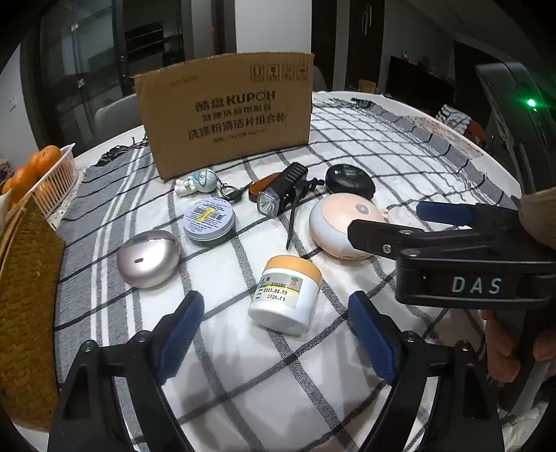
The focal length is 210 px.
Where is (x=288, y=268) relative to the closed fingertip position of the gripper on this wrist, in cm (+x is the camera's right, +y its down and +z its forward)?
(0.8, -1.6, -0.5)

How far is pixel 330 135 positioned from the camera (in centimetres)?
35.5

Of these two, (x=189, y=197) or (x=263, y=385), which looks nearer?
(x=263, y=385)

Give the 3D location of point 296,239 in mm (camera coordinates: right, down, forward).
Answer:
(19, 2, 192)

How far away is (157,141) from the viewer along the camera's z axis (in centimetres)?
21.5

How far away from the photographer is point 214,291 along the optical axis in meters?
0.157

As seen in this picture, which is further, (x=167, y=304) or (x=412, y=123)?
(x=412, y=123)

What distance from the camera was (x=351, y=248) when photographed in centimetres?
15.8

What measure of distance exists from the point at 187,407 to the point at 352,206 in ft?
0.647

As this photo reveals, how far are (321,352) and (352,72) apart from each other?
10.526 feet

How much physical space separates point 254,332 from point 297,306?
0.045 metres

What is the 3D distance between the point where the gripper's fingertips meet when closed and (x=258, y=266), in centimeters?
4.5

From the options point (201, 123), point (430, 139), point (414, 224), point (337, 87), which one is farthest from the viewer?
point (337, 87)

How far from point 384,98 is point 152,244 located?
105.4cm

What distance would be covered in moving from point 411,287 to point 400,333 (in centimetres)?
2.3

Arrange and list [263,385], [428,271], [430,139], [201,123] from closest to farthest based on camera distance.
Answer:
[428,271] → [263,385] → [201,123] → [430,139]

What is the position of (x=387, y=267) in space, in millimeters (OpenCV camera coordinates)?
(98, 27, 168)

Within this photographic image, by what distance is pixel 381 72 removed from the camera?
2.201m

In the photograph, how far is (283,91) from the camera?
0.235 meters

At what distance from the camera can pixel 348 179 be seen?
0.214 meters

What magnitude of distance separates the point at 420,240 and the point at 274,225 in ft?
0.469

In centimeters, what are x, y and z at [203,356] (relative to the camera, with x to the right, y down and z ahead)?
(-4.9, 8.1, 12.3)

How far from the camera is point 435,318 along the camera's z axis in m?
0.131

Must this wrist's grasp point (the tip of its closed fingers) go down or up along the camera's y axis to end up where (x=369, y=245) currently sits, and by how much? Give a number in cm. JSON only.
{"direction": "up", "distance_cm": 3.0}

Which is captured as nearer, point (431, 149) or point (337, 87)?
point (431, 149)

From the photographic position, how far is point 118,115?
460 mm

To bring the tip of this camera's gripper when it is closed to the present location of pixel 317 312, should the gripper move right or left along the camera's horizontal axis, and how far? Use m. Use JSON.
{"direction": "right", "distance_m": 0.030}
